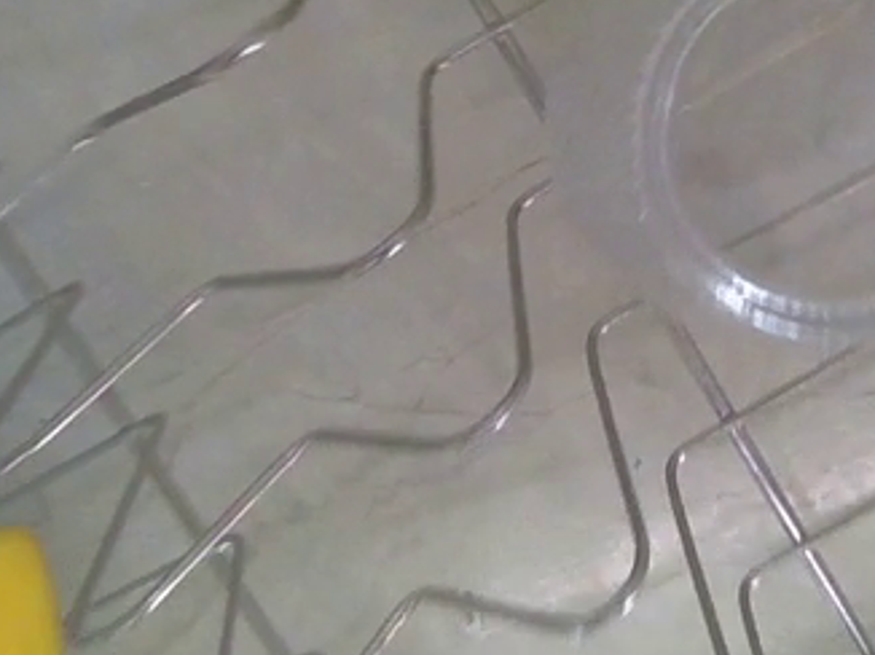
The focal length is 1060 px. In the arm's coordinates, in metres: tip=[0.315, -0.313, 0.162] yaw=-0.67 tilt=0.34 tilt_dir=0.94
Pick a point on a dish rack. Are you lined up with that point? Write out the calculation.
Dish rack: pixel (430, 532)
Spot straight below the gripper: (585, 271)
Gap right in the image ≈ -0.037 m
Gap up in the image ≈ -0.063 m
Image right, in the arm's axes = (cos(yaw), sin(yaw)) = (cos(-0.67), sin(-0.67)) = (0.784, -0.621)
Image up, in the arm's axes = (-sin(yaw), cos(yaw)) = (0.621, 0.784)
Move = gap right × image right + gap up × image up = -0.037 × (0.784, -0.621) + (-0.063) × (0.621, 0.784) = (-0.068, -0.026) m
Target = tip + move = (0.315, -0.313) + (-0.068, -0.026) = (0.247, -0.339) m
Length of the move = √((-0.068)² + (-0.026)²) = 0.073 m
Lined up (within 0.02 m)? 0.073 ≥ 0.02, so no
